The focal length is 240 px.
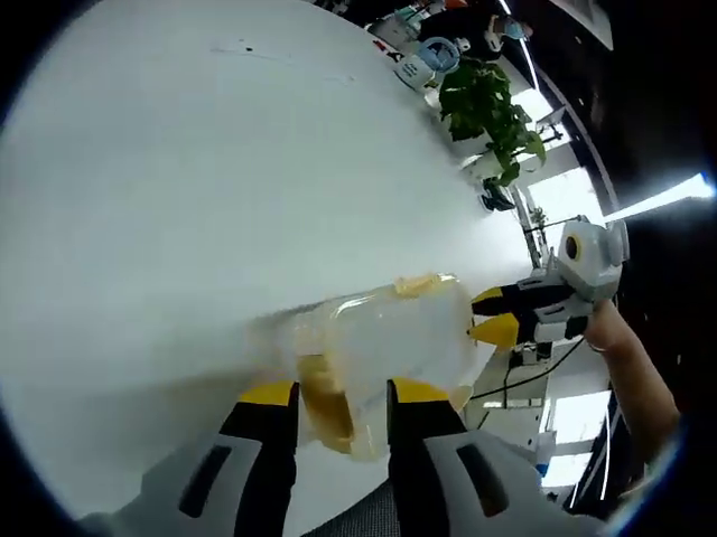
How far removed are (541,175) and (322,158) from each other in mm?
5613

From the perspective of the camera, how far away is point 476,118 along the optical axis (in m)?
0.46

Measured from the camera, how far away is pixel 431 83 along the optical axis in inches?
21.68

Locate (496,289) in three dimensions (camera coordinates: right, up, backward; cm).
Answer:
(16.5, -2.1, -23.5)

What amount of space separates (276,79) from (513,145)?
58.6 cm

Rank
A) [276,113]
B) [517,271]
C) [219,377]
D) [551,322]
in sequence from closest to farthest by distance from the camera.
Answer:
1. [219,377]
2. [551,322]
3. [276,113]
4. [517,271]

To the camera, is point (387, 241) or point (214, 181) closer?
point (214, 181)

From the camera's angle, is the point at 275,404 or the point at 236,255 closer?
the point at 275,404

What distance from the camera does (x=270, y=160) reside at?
0.632 ft

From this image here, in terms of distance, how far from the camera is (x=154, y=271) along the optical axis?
115mm

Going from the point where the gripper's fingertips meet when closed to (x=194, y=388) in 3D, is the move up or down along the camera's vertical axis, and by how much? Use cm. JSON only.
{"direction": "down", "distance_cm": 2.6}

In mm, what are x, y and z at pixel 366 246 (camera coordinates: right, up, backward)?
(15, 25, -247)

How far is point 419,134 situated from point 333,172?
315mm

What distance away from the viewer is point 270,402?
0.273 feet

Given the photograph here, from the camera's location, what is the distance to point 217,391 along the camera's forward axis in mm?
125

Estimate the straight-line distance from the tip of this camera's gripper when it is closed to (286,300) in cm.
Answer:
7.6

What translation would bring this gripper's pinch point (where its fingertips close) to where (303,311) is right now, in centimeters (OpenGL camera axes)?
(-3.6, 1.8, -6.0)

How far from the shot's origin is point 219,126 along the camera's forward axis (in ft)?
0.53

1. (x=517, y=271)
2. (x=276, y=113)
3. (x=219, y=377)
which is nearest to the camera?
(x=219, y=377)

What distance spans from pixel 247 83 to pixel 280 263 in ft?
0.72

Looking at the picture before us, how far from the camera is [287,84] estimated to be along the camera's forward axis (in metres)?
0.23

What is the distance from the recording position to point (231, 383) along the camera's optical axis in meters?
0.13

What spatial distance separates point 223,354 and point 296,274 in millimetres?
85

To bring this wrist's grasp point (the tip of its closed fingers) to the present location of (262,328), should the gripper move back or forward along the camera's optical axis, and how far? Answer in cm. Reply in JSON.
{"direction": "forward", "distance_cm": 3.5}

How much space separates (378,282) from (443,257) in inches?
6.37

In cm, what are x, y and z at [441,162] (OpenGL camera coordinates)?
(20.3, 24.6, -47.3)

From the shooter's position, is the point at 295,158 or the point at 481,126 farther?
the point at 481,126
